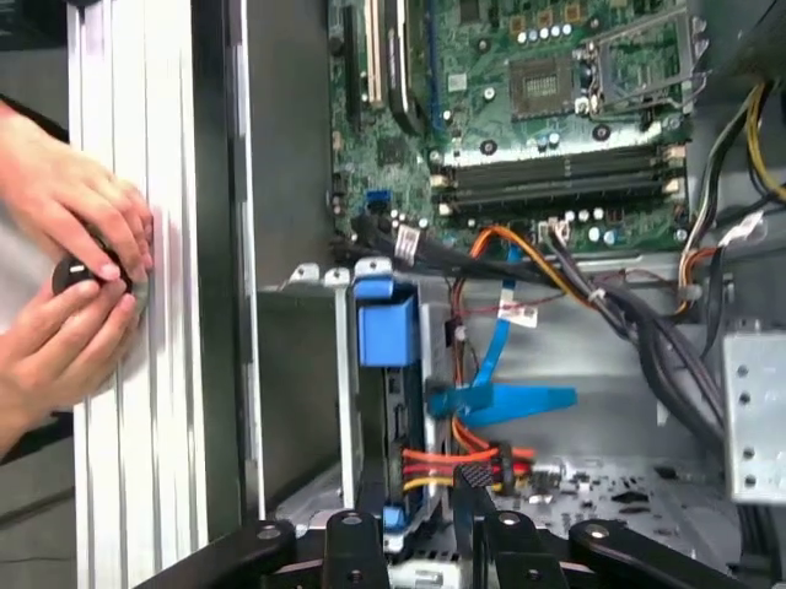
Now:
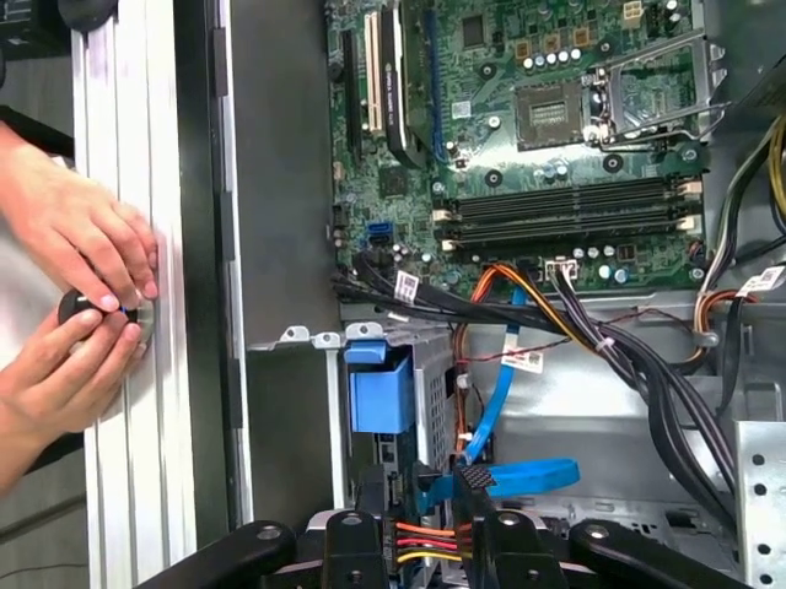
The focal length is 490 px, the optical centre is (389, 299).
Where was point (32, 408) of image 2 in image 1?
[26, 379]
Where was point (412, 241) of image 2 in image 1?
[408, 208]
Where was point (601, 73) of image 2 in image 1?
[590, 47]
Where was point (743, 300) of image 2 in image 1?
[725, 247]
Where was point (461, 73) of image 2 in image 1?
[457, 47]
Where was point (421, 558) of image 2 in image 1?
[426, 485]
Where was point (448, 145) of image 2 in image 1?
[445, 115]
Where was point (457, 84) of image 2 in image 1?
[453, 57]
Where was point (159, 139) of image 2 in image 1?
[156, 113]
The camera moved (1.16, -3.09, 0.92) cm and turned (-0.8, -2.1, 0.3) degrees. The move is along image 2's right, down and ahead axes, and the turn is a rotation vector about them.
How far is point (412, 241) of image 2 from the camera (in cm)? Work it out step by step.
In image 1: (408, 208)
Lens distortion: small
Without the rotation = (408, 208) rotated by (0.8, 2.1, -0.3) degrees = (426, 201)
Parallax in y = 201 - 241 = -40 px
Pixels from centre = 201 - 299 = -98 px
Depth = (focal length * move down - pixels from centre * move ahead) / parallax = (490 * (-3.09) - (-98) * 0.92) / (-40) = (-1514.1 - (-90.16)) / (-40) = -1423.94 / (-40) = 35.6 cm
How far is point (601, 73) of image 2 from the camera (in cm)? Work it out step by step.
In image 1: (590, 47)
Lens distortion: small
Without the rotation = (590, 47) rotated by (0.8, 2.1, -0.3) degrees = (612, 33)
Parallax in y = 33 - 73 = -40 px
Pixels from centre = 33 - 299 = -266 px
Depth = (focal length * move down - pixels from centre * move ahead) / parallax = (490 * (-3.09) - (-266) * 0.92) / (-40) = (-1514.1 - (-244.72)) / (-40) = -1269.38 / (-40) = 31.7 cm
